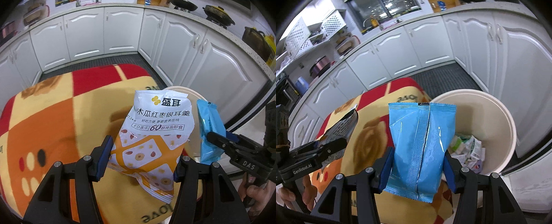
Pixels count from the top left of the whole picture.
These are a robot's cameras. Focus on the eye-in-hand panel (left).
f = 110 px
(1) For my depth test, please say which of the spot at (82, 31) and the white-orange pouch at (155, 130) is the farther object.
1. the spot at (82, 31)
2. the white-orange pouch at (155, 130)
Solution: 1
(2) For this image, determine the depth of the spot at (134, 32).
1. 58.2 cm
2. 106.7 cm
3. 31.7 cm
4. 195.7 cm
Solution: 2
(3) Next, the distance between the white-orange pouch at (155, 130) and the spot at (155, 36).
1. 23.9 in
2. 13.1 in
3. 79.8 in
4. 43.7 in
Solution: 4
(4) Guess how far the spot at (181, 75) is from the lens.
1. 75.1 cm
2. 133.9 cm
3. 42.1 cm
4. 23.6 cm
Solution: 1
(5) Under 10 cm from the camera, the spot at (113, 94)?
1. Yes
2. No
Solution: 2
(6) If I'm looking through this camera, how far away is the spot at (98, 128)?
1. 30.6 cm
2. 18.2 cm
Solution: 2
